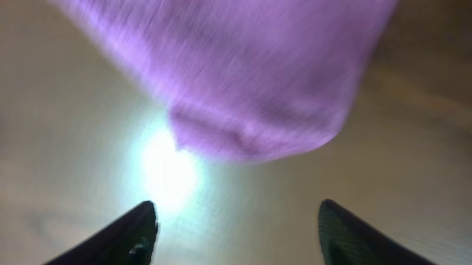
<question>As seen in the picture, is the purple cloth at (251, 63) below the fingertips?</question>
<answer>no</answer>
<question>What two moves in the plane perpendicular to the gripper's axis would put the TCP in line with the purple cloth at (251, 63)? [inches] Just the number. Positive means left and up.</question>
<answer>-0.5, 1.7</answer>
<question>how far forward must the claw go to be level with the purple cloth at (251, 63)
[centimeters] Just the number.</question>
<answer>10.5</answer>
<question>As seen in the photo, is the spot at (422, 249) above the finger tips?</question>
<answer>no</answer>
